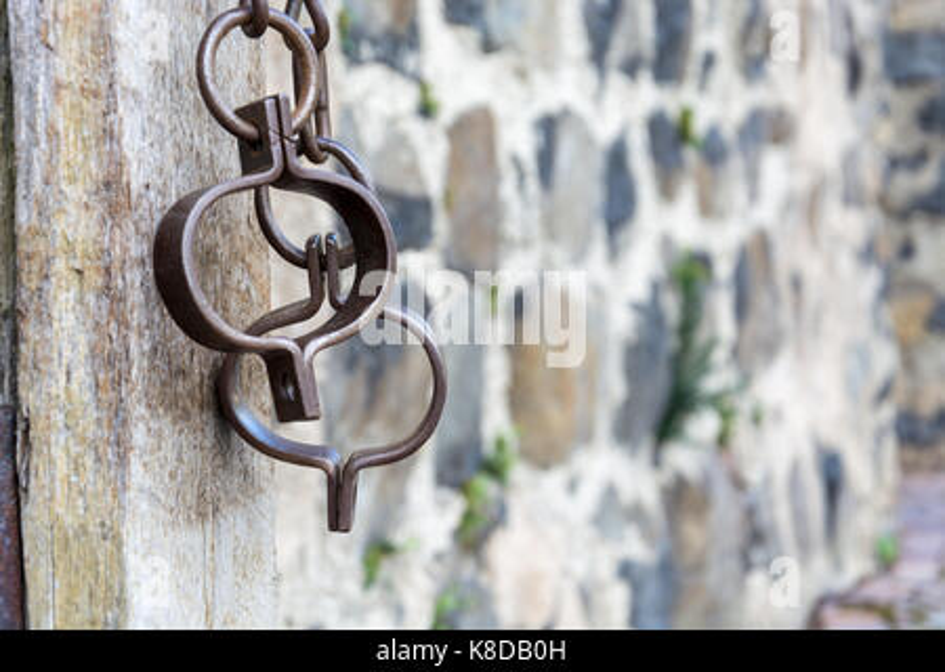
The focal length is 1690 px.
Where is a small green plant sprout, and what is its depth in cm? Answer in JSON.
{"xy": [694, 360], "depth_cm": 155.2}
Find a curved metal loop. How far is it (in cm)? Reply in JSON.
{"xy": [301, 181], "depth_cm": 74.9}
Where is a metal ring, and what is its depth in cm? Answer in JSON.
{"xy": [297, 49], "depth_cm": 76.3}
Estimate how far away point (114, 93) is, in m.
0.730
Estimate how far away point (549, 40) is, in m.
1.287
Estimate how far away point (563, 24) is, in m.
1.309
